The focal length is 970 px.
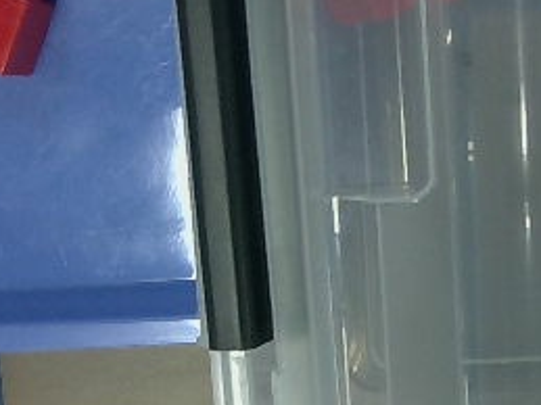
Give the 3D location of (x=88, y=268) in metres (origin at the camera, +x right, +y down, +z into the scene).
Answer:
(-0.089, 0.033, 0.500)

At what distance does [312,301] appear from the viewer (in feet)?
1.021

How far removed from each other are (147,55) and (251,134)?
0.628 feet

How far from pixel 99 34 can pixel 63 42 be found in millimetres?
18

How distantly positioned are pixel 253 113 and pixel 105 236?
0.698 feet

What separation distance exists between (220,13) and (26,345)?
247 mm

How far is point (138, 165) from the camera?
0.489 metres

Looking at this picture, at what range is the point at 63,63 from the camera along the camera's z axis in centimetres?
48.7

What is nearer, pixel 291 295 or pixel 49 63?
pixel 291 295

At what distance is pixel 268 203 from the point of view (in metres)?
0.306

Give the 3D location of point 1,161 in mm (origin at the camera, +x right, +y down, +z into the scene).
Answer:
(-130, -20, 498)

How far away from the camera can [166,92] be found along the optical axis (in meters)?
0.482

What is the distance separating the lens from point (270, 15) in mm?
302

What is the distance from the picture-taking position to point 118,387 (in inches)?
20.00

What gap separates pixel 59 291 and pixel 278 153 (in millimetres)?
232

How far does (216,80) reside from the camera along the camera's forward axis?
0.299 metres

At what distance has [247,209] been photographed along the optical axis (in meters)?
0.305

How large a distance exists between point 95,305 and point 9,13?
14.3 centimetres

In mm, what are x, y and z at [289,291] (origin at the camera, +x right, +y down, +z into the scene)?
(6, 28, 310)

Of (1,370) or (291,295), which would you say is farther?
(1,370)
